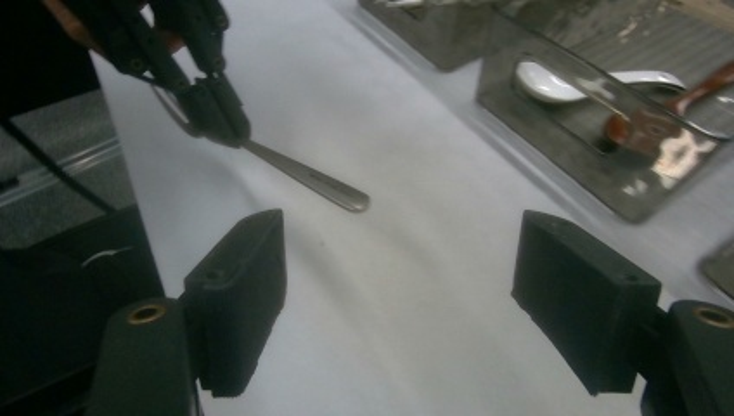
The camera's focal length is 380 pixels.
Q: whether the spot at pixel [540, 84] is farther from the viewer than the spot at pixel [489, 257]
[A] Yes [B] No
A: A
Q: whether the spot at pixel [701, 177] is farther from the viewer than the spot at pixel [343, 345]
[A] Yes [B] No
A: A
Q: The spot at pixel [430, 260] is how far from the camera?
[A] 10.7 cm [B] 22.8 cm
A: B
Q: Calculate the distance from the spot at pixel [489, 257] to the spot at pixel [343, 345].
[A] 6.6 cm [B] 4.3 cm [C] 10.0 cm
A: C
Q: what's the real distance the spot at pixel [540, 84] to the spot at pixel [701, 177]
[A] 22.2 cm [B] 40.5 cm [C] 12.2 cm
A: C
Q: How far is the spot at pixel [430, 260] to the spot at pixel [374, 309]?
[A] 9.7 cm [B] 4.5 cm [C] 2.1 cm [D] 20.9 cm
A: B
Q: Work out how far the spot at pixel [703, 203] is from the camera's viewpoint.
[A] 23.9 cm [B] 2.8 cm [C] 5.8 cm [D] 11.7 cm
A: A
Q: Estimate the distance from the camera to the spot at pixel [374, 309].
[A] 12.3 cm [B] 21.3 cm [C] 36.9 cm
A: B
